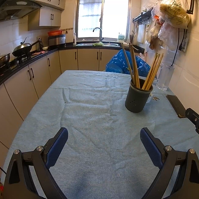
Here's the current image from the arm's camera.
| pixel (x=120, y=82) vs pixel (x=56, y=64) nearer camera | Pixel (x=120, y=82) |
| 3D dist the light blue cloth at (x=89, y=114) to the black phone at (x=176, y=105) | 40.7 cm |
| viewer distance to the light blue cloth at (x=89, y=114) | 30.7 cm |
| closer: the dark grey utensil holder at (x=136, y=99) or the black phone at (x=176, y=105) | The dark grey utensil holder |
